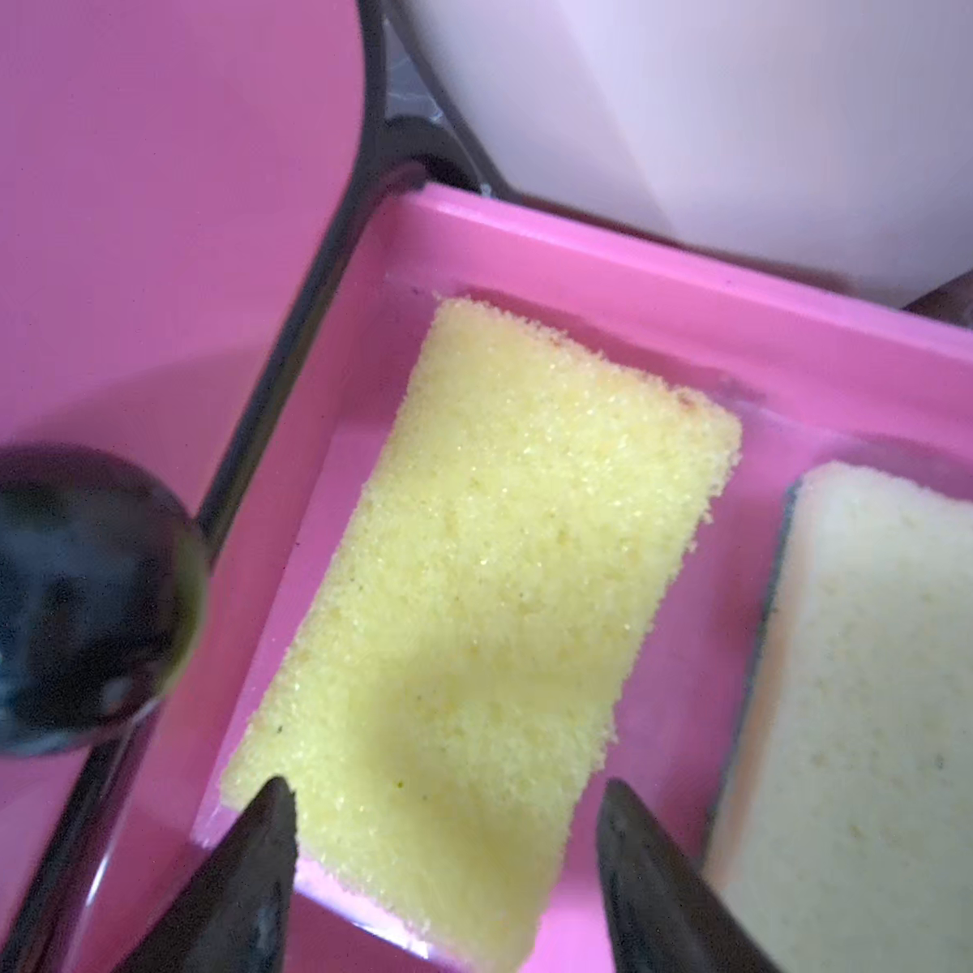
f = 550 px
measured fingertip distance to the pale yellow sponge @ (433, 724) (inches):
0.7
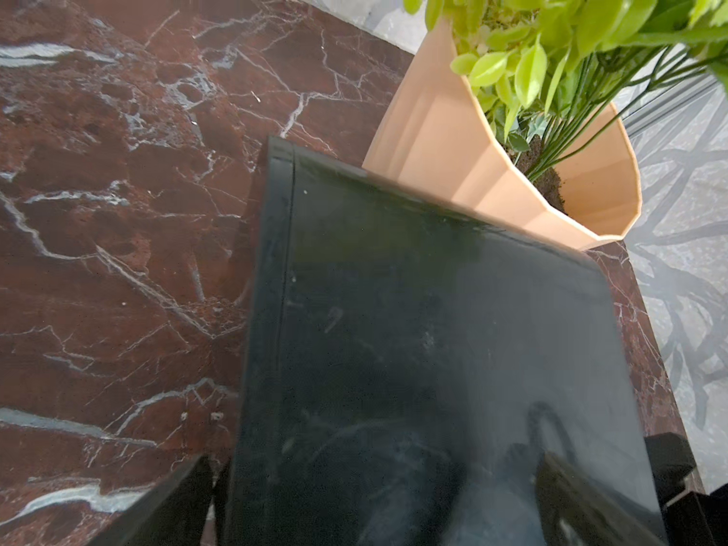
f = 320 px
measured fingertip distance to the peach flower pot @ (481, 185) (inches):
6.0
